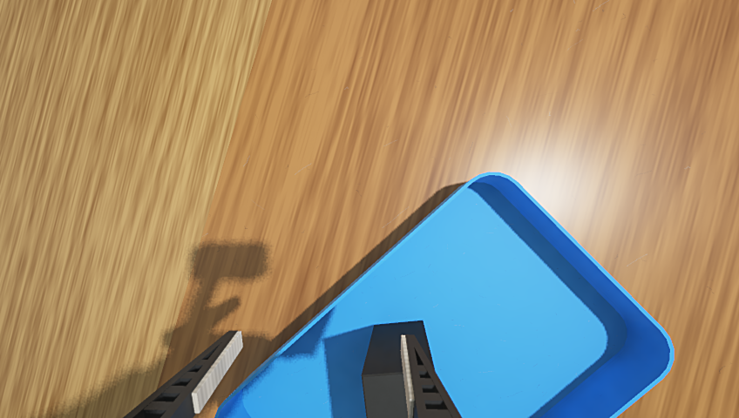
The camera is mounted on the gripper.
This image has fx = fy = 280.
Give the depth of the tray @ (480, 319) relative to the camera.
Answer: 21.9 cm.
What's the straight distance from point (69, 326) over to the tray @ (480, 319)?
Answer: 36.5 cm
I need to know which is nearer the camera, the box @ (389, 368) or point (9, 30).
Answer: The box @ (389, 368), I think.
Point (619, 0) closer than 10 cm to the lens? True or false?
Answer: False
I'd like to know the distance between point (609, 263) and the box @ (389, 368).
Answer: 18.6 cm
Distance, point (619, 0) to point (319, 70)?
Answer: Approximately 24.4 cm.
